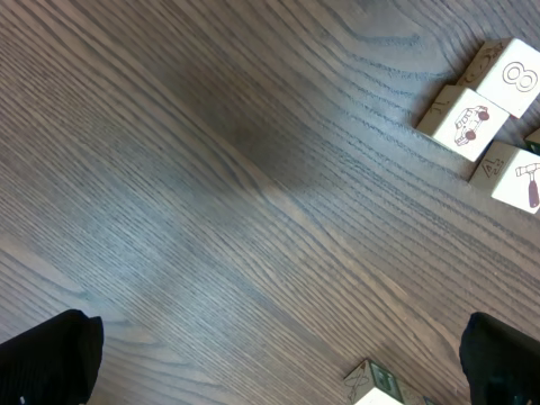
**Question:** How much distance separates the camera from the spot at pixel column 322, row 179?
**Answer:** Approx. 242 millimeters

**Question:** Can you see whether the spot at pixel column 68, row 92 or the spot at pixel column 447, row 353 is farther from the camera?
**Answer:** The spot at pixel column 447, row 353

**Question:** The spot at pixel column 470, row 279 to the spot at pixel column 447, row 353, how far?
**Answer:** Approx. 68 millimeters

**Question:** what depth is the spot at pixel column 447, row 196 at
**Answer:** Approx. 243 millimeters

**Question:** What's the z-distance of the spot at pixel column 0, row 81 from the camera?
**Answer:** Approx. 227 millimeters

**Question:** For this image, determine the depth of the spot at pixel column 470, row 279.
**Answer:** Approx. 263 millimeters

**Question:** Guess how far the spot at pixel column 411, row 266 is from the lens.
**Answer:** Approx. 261 millimeters

